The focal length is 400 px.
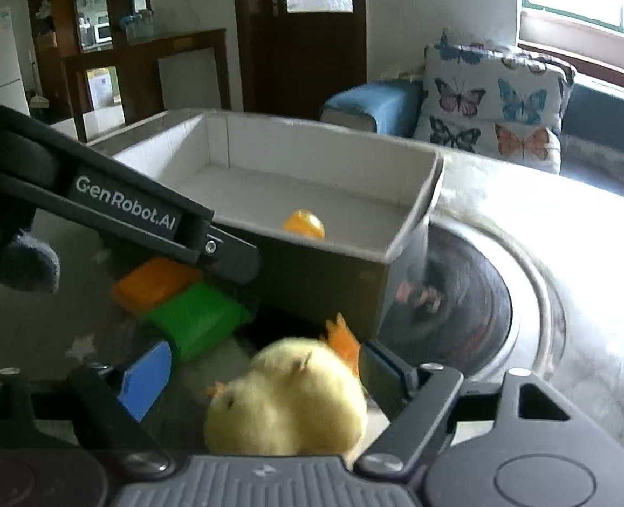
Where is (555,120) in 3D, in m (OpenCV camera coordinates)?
(0.971, -0.508, 1.299)

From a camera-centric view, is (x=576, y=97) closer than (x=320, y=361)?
No

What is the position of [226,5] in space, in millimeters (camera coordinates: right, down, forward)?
(-496, -1568, 2146)

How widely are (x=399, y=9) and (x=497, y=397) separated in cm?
207.4

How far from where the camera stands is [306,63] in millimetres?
2315

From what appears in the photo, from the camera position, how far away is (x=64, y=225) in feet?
1.28

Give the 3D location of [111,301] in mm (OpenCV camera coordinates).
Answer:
(-158, 39, 288)

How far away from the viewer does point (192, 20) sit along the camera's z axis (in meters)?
2.29

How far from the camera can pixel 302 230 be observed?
30.6 cm

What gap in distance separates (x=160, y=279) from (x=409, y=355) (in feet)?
0.60

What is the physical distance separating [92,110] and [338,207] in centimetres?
415.4

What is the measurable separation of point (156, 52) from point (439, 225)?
217.3 cm

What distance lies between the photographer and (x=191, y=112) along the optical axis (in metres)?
0.76

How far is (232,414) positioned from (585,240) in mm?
401

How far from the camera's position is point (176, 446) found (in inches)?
7.56

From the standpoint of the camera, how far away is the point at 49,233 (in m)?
0.37

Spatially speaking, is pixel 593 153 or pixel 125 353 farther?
pixel 593 153

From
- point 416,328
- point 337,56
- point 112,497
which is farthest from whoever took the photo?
point 337,56

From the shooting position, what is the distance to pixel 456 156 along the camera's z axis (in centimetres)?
54.3

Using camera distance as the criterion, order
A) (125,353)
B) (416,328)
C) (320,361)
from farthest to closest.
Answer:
(416,328), (125,353), (320,361)

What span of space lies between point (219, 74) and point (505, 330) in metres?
2.59

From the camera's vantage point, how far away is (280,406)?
0.17m
